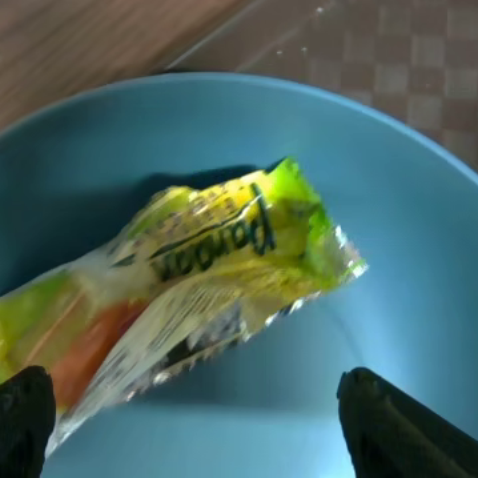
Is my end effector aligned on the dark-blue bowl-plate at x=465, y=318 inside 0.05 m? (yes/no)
No
